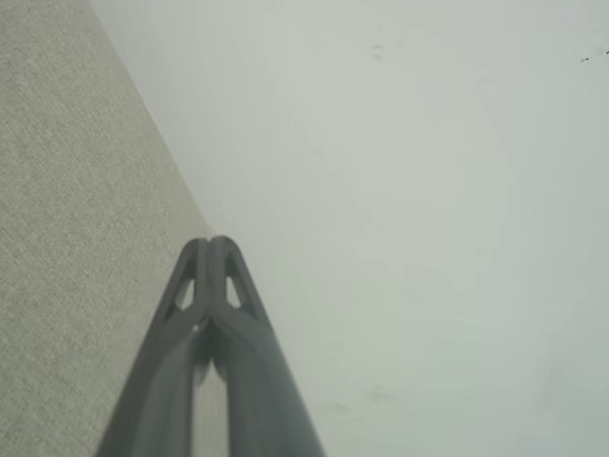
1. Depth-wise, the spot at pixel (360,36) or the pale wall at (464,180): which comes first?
The spot at pixel (360,36)
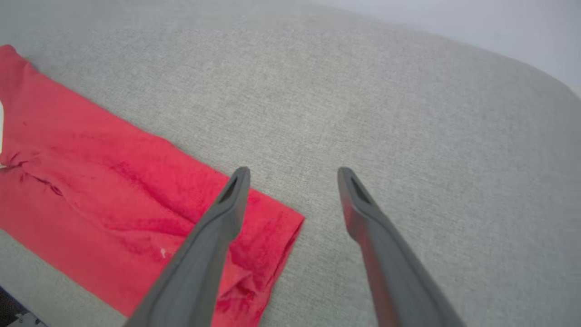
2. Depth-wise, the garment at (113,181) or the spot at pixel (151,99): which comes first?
The garment at (113,181)
